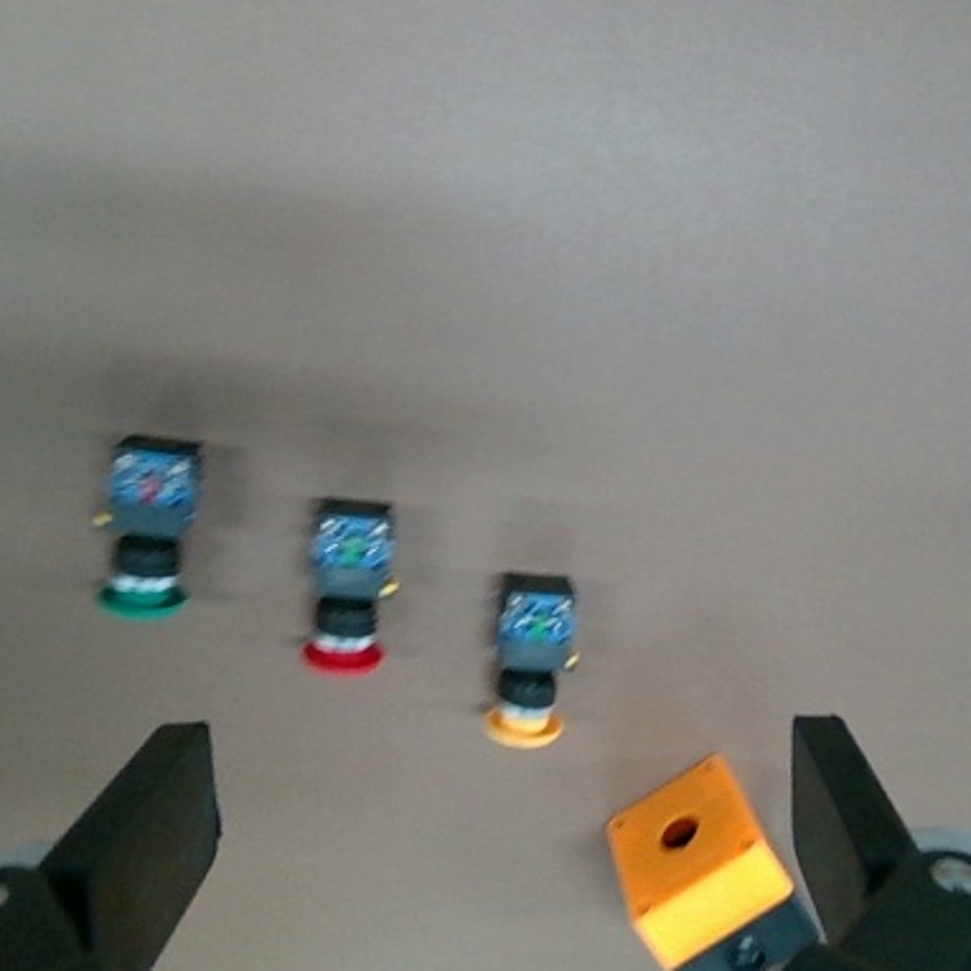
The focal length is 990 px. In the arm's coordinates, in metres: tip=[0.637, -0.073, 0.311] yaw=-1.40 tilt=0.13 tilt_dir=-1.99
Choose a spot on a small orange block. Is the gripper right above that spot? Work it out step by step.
Small orange block: pixel (700, 870)
Spot straight below the gripper: (466, 381)
Offset right in the image ≈ 0.101 m
Offset up in the image ≈ -0.222 m
Image right, in the arm's axes = (cos(yaw), sin(yaw)) = (cos(-1.40), sin(-1.40)) = (0.170, -0.985)
Image up, in the arm's axes = (-sin(yaw), cos(yaw)) = (0.985, 0.170)
Move = offset right · image right + offset up · image up = 0.101 · (0.170, -0.985) + (-0.222) · (0.985, 0.170) = (-0.202, -0.137) m
New position = tip + move = (0.637, -0.073) + (-0.202, -0.137) = (0.435, -0.210) m
Length of the move = √((-0.202)² + (-0.137)²) = 0.244 m
Lined up (within 0.02 m)? 0.244 ≥ 0.02, so no
